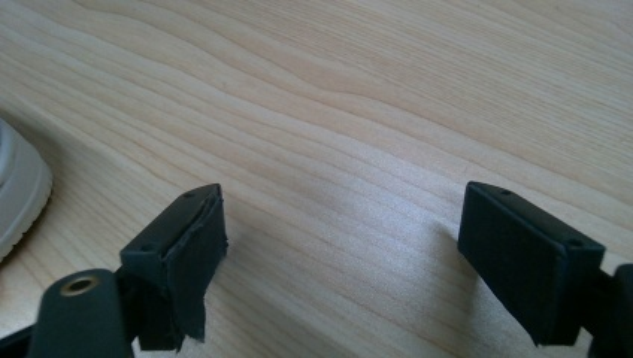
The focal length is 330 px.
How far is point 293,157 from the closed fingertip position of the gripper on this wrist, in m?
0.024

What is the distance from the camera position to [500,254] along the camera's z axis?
7.3cm

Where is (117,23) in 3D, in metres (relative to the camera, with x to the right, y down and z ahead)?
(-0.098, -0.077, 0.159)

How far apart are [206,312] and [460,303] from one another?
7.5 cm

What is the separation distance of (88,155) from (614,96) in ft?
0.701

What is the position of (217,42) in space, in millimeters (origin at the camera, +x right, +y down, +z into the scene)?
(-46, -64, 152)

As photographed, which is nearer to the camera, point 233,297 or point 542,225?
point 542,225

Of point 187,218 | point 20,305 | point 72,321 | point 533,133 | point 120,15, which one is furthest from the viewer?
point 120,15

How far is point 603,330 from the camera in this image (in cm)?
5.6

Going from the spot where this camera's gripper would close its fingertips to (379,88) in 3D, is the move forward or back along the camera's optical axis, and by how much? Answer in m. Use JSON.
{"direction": "forward", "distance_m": 0.025}

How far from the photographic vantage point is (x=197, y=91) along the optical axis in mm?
137

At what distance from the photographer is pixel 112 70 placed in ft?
0.468

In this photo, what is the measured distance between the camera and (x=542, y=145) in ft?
0.406

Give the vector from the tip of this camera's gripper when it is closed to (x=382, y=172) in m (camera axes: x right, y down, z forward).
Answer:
(0.015, -0.009, 0.005)

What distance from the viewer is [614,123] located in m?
0.129

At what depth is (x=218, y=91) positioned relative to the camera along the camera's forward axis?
137mm

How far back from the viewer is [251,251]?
4.07 inches

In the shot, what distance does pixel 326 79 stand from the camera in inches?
5.52

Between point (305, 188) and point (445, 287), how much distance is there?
2.15 inches

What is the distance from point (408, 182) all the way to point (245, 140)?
63mm

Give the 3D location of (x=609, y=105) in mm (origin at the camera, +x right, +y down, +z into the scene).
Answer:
(122, -31, 134)

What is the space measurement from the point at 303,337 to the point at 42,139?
4.87 inches

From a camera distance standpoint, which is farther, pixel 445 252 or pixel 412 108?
pixel 412 108

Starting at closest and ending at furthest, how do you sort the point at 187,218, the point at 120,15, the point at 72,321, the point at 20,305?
the point at 72,321
the point at 187,218
the point at 20,305
the point at 120,15

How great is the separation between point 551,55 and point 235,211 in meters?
0.157

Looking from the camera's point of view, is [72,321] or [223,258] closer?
[72,321]

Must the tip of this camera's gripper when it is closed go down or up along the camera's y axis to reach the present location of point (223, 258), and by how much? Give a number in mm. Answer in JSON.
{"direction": "down", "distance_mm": 19}
